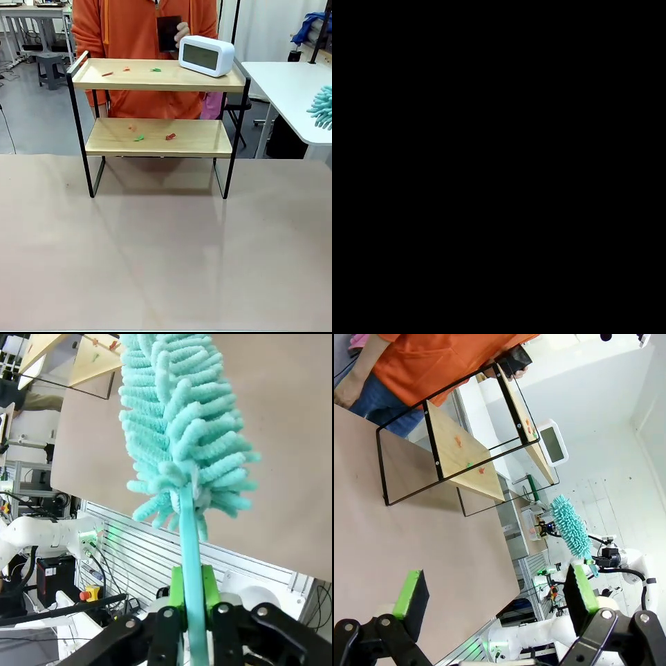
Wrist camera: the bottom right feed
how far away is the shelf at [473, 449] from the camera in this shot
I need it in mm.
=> approximately 725 mm
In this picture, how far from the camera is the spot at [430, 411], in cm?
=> approximately 52.1 cm
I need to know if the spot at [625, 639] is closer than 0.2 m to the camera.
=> yep
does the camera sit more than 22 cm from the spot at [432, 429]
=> yep
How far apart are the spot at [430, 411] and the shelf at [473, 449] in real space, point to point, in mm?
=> approximately 223 mm
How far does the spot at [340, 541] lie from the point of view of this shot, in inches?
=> approximately 14.5 in
